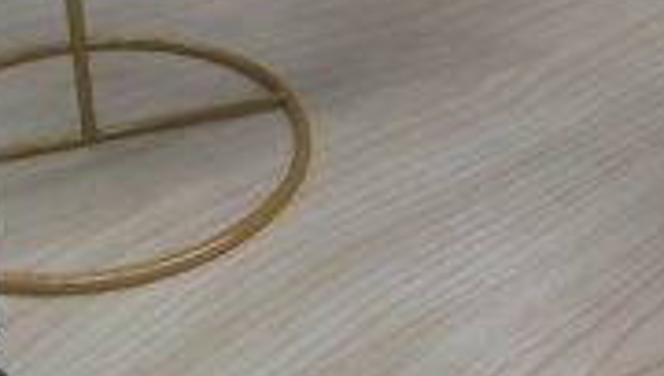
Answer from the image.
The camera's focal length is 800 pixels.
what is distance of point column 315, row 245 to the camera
9.9 in
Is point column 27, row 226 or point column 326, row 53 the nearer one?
Point column 27, row 226
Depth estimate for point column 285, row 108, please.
12.3 in
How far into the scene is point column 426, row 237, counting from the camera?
10.1 in
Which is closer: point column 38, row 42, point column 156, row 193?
Point column 156, row 193
